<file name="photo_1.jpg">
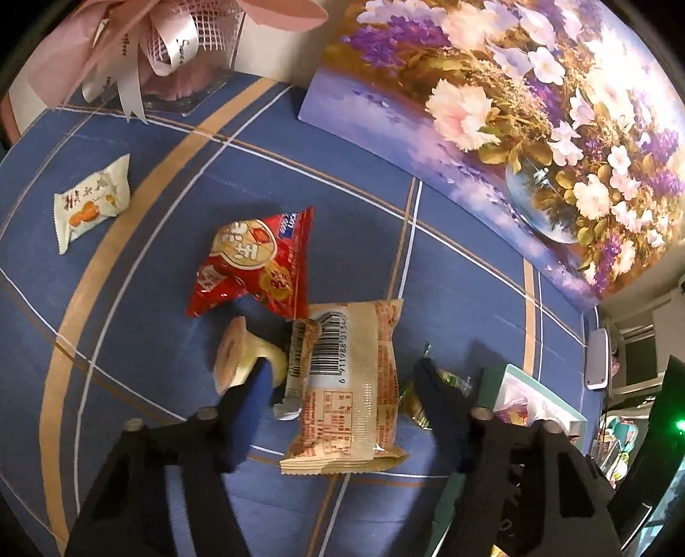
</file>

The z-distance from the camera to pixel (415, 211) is 10 in.
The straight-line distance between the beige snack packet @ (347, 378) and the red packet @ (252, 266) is 3 in.
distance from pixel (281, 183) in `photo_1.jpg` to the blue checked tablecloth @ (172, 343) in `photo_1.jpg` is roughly 6 in
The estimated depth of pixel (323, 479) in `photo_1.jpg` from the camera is 6 in.
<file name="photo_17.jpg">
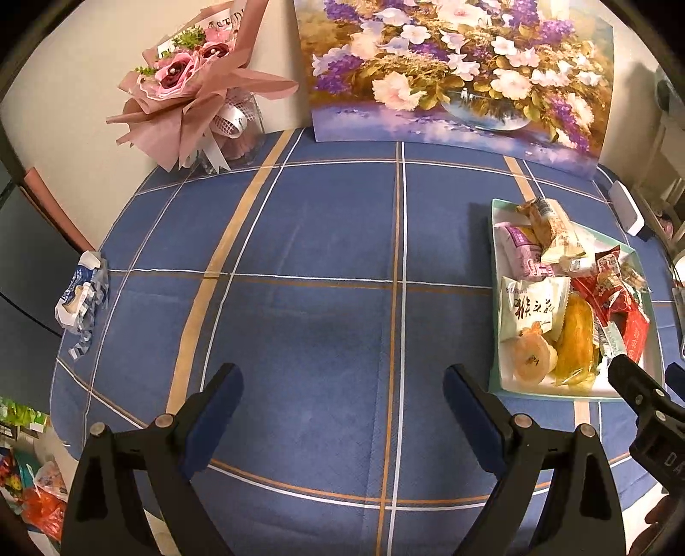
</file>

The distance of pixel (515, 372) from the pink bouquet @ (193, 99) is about 21 in.
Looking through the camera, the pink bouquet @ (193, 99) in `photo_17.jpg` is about 10 in away.
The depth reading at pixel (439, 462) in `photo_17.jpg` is 7 in.
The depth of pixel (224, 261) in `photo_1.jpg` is 5 in.
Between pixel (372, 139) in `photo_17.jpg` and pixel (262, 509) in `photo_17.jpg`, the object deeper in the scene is pixel (372, 139) in `photo_17.jpg`.
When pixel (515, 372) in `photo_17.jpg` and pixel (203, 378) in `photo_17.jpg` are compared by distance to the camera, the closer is pixel (515, 372) in `photo_17.jpg`.
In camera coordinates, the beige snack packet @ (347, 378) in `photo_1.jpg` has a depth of 4 in.
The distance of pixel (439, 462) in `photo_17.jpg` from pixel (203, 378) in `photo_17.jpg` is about 10 in.
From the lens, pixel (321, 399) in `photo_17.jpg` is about 9 in away.
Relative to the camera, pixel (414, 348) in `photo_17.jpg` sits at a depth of 9 in.
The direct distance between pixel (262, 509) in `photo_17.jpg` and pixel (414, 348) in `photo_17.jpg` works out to 8 in.
